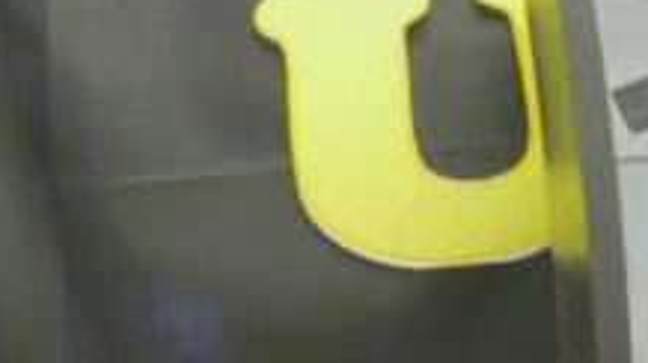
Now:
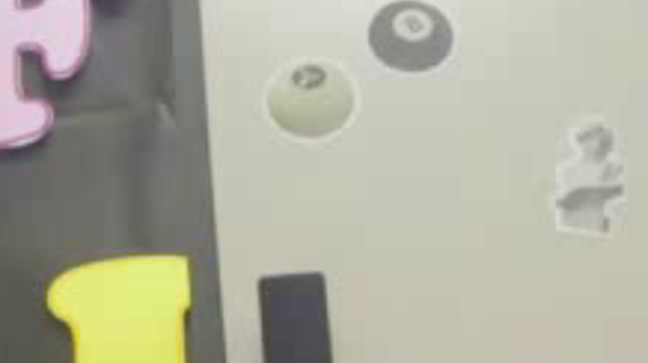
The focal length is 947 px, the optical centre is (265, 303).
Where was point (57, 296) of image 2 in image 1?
[266, 15]
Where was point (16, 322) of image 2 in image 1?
[218, 47]
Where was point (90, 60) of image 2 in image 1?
out of view
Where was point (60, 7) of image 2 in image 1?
out of view
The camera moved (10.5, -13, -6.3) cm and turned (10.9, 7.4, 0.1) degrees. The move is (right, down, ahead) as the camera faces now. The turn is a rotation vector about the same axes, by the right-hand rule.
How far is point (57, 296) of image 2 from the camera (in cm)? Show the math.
In image 1: (266, 15)
Lens distortion: too large to triangulate
Estimated depth ≈ 99.7 cm
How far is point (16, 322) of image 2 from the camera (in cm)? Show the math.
In image 1: (218, 47)
Lens distortion: too large to triangulate
Estimated depth ≈ 99.9 cm
